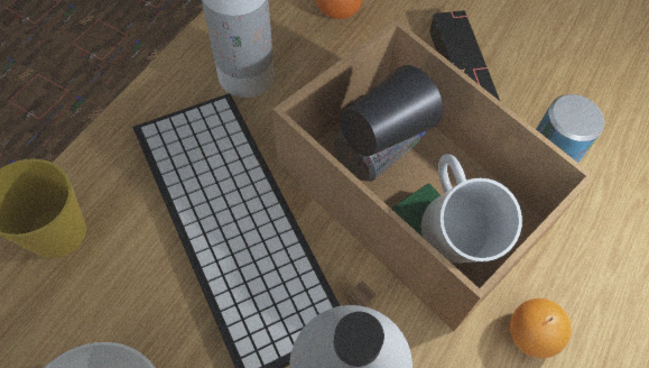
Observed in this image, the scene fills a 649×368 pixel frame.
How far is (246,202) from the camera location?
2.381 ft

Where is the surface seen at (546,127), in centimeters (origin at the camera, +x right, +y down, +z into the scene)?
(25.9, -6.6, 68.3)

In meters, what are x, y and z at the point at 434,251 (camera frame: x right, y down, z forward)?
(0.110, 0.067, 0.587)

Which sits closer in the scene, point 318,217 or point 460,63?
point 318,217

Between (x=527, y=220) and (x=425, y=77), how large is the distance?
0.764ft

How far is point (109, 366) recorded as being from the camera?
2.083 feet

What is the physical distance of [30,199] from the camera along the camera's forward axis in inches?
27.69

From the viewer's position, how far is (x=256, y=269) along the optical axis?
68.4 cm

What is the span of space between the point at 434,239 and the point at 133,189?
37.3cm

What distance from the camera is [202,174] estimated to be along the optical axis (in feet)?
2.438

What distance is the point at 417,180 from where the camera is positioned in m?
0.762

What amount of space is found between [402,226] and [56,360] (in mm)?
370

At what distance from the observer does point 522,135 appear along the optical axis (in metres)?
0.674

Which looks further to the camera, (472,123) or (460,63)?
(460,63)

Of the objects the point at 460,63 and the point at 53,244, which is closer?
the point at 53,244

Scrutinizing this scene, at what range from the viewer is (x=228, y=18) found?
2.281 feet

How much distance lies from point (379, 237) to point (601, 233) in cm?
29.8
